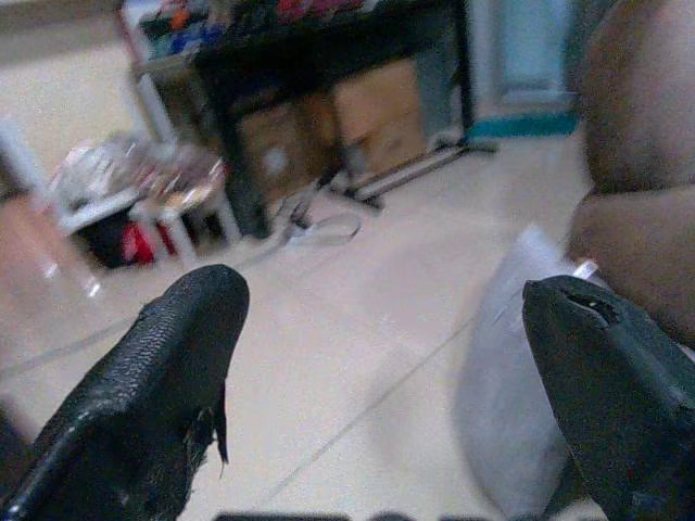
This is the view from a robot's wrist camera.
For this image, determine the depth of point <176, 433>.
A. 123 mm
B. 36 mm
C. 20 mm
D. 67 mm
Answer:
D. 67 mm
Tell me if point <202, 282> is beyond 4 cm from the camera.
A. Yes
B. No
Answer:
A. Yes
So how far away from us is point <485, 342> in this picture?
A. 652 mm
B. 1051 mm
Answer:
A. 652 mm
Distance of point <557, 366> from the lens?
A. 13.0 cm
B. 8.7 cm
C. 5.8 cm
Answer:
B. 8.7 cm
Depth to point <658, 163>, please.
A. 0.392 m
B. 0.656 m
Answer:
B. 0.656 m
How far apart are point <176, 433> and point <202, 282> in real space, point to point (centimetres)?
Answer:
3.1 cm.
